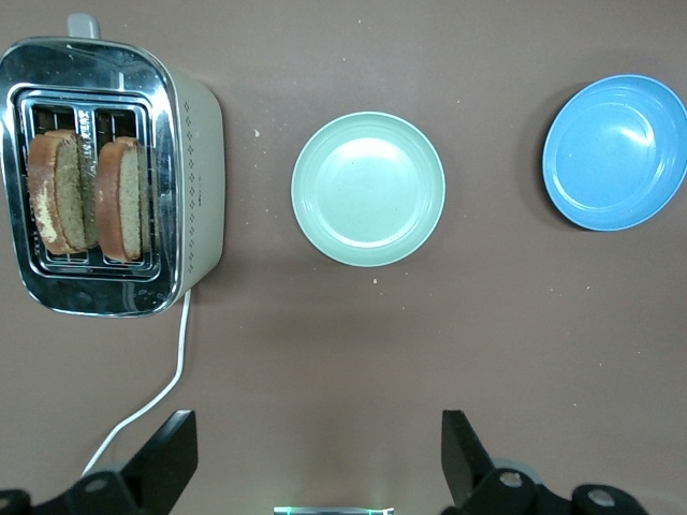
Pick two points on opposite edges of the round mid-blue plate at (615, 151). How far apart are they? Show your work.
True size ≈ 19.9 cm
Edge pixels: (614, 76), (614, 231)
Apparent size = 231 − 76 = 155 px
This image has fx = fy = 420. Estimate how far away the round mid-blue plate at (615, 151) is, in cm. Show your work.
Distance from the camera = focal length × true size ÷ apparent size = 420 × 19.9 ÷ 155 = 53.9 cm
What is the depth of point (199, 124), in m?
0.423
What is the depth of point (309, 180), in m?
0.541
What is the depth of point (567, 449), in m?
0.665
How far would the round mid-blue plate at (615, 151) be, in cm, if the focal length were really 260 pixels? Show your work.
Distance from the camera = focal length × true size ÷ apparent size = 260 × 19.9 ÷ 155 = 33.4 cm
